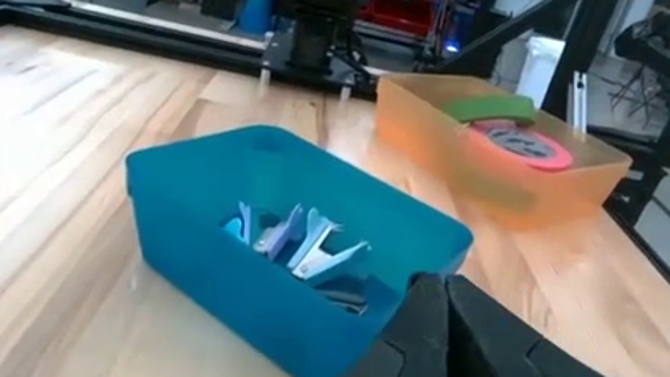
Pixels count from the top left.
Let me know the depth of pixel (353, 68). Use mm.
approx. 732 mm
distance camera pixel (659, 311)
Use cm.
approx. 39.4 cm
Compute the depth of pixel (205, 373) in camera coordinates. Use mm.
approx. 266 mm
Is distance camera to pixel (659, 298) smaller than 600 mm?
yep
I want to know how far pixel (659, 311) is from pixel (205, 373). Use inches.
approx. 14.3 in
